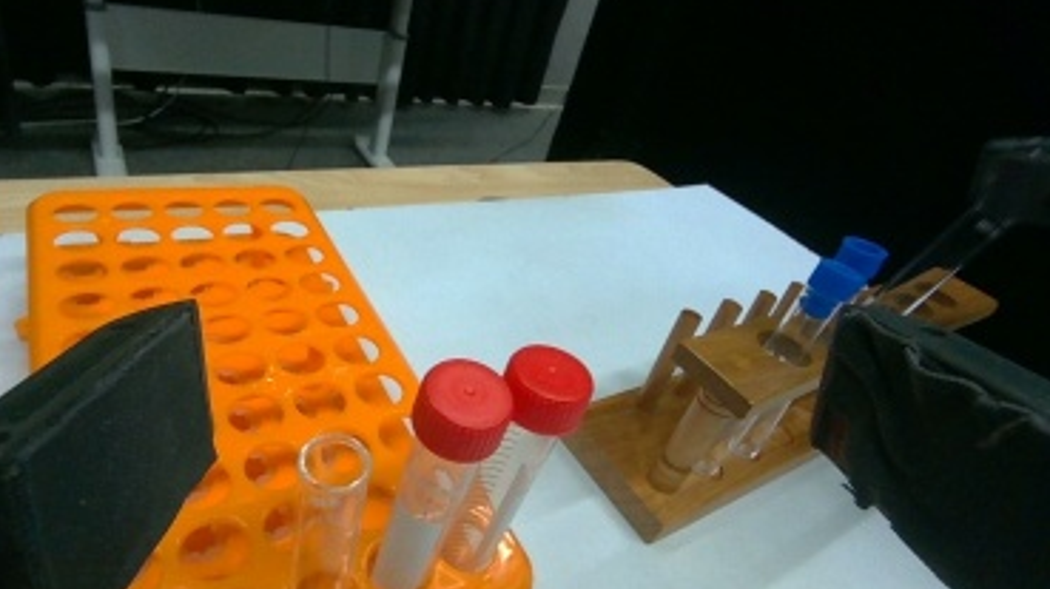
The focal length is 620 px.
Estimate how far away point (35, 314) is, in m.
0.218
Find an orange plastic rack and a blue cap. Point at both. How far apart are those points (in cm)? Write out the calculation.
Orange plastic rack: at (135, 251), depth ≈ 25.9 cm
Blue cap: at (835, 280), depth ≈ 22.7 cm
Offset across the image ≈ 27.5 cm
Depth offset = 25.9 − 22.7 = 3.2 cm
Total distance = √(offset across the image² + depth offset²) = √(27.5² + 3.2²) = 27.7 cm
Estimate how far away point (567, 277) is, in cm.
42.2
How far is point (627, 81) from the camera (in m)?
1.406
